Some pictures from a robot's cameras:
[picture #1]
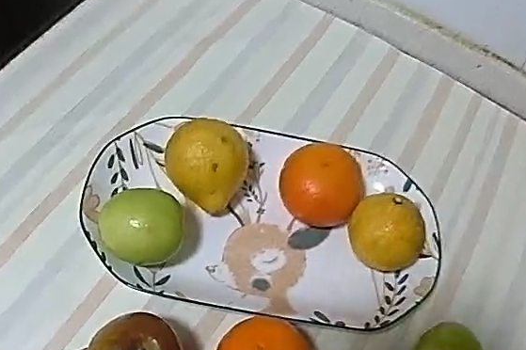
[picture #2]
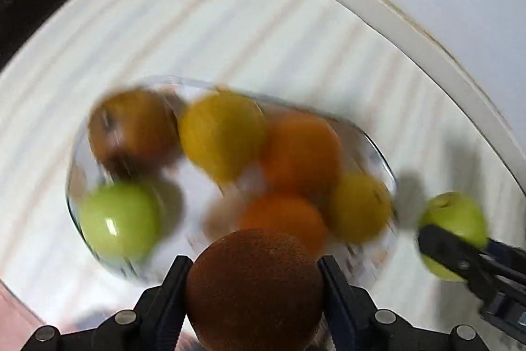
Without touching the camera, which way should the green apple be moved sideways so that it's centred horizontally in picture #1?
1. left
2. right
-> 2.
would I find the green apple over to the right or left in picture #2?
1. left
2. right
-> 1.
